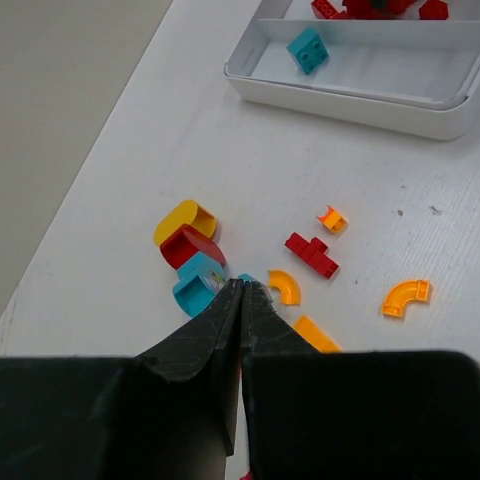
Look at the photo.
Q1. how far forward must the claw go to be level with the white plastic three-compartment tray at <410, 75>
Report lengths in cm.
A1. About 27.0cm along the axis.

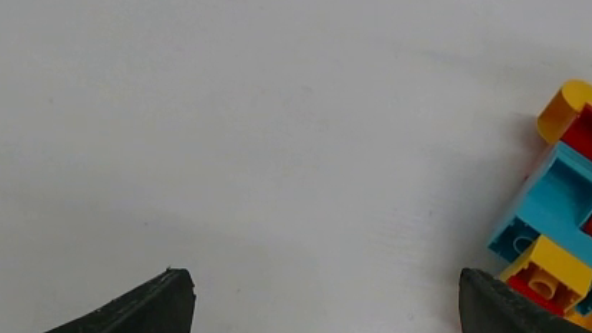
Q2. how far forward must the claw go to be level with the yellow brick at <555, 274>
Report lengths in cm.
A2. About 6.4cm along the axis.

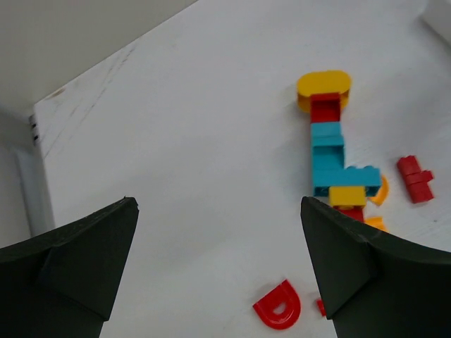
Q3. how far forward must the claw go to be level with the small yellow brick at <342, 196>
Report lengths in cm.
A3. About 6.6cm along the axis.

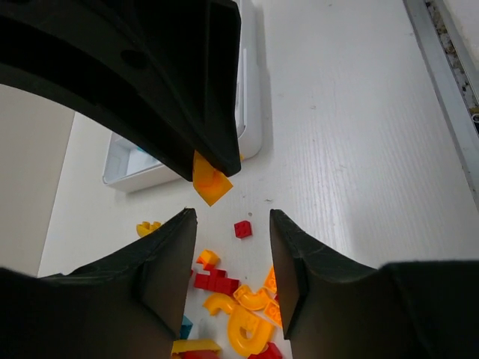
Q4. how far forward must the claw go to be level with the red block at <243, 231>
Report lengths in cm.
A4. About 8.2cm along the axis.

